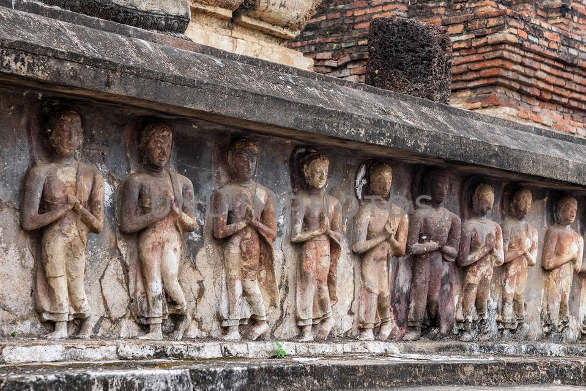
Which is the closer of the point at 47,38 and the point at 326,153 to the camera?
the point at 47,38

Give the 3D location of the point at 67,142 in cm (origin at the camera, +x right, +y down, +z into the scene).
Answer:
(-99, -23, 544)

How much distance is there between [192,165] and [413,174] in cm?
175

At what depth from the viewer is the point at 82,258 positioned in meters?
5.50

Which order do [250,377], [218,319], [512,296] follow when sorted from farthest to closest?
[512,296]
[218,319]
[250,377]

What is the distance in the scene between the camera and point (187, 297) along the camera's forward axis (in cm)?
599

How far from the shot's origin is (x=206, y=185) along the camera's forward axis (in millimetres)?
6171

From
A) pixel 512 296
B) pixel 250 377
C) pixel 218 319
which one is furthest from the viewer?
pixel 512 296

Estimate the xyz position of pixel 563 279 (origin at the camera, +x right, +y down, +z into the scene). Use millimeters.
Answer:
(1843, 571, 8454)

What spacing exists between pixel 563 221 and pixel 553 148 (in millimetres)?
525

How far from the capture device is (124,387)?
4471 millimetres

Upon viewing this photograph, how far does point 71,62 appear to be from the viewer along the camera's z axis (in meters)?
5.02

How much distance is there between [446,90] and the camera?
338 inches

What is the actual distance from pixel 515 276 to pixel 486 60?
4.53 meters

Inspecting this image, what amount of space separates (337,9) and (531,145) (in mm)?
5411

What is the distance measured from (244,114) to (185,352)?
44.5 inches

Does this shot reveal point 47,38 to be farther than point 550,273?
No

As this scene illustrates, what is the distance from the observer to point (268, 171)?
21.3 ft

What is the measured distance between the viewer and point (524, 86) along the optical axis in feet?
40.5

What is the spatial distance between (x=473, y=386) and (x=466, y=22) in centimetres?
699

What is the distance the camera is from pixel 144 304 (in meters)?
5.79

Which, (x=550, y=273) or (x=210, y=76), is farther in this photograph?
(x=550, y=273)

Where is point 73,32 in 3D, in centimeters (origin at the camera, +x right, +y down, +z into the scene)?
(-94, -70, 533)
